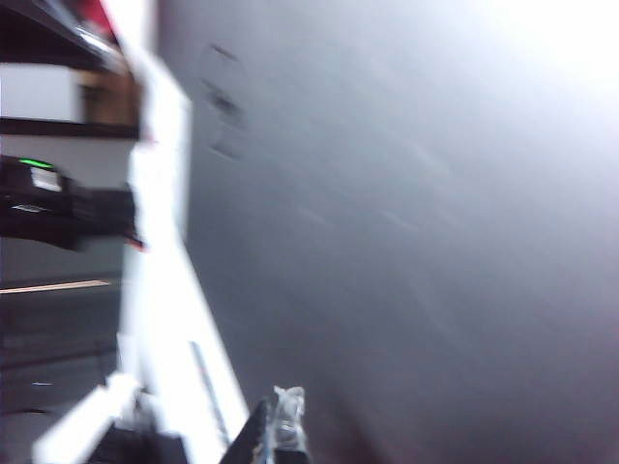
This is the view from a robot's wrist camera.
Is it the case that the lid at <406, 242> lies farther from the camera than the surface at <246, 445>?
yes

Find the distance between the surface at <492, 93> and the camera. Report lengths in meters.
roughly 0.100 meters

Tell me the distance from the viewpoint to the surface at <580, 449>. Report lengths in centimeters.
roughly 8.6 centimeters

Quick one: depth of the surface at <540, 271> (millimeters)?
roughly 92 millimeters

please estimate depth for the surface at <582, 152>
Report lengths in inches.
roughly 3.3 inches

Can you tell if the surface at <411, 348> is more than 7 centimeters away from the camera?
yes

